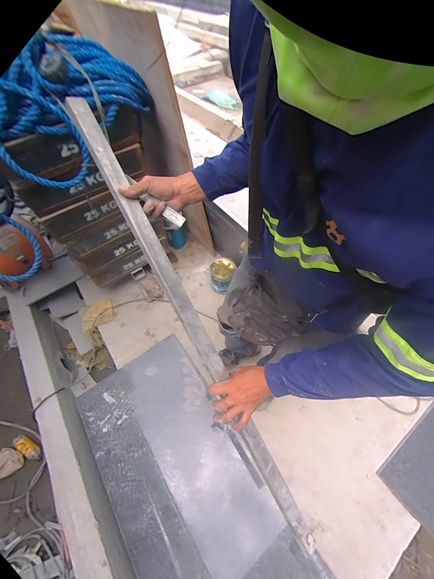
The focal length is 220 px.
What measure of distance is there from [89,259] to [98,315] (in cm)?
41.4

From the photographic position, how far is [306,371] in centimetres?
40.6

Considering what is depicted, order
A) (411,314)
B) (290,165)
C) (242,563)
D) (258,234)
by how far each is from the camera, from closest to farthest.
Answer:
(411,314) → (290,165) → (258,234) → (242,563)

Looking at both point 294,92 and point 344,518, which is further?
point 344,518

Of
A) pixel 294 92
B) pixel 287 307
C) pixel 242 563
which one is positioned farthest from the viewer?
pixel 242 563

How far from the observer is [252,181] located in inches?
12.29

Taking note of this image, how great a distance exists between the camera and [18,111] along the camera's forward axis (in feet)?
2.325

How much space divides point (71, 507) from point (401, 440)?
150.9cm

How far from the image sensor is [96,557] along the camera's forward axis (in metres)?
0.853

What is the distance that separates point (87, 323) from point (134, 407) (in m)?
0.623

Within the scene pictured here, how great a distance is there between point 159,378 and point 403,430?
1243mm

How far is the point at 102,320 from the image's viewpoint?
142.3 cm

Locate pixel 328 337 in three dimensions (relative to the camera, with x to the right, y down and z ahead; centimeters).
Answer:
(27.7, 11.9, 55.3)

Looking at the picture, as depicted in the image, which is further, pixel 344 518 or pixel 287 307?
pixel 344 518

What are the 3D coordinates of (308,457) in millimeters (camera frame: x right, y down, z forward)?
(430, 791, 1042)

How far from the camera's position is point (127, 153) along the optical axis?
0.921 m

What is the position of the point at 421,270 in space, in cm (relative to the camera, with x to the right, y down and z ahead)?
(16.3, -1.5, 17.6)

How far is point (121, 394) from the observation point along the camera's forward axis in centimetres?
117.5

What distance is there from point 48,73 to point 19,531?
191.5 centimetres

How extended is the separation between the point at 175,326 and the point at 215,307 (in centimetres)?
28.6

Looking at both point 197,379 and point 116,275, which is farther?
point 116,275

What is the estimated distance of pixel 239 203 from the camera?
1.938 metres

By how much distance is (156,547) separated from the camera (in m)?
0.874
